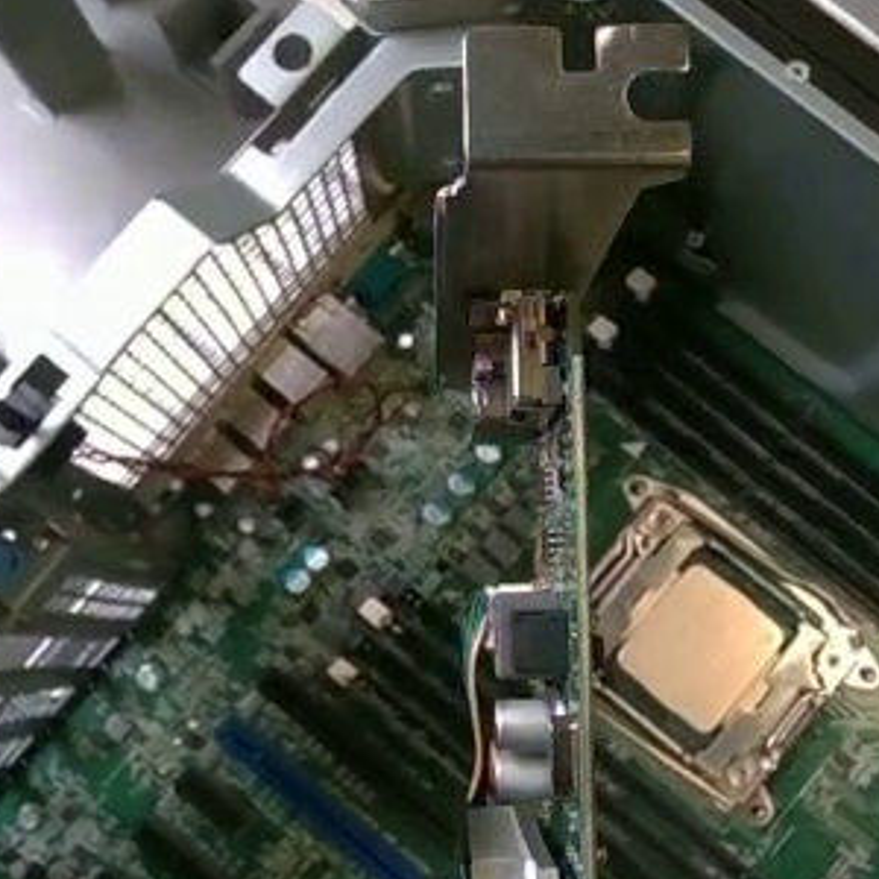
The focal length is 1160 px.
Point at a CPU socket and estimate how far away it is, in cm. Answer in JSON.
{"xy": [728, 651], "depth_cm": 36.1}
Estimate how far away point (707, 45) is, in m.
0.243
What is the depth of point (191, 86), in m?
0.415
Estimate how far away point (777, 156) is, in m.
0.266
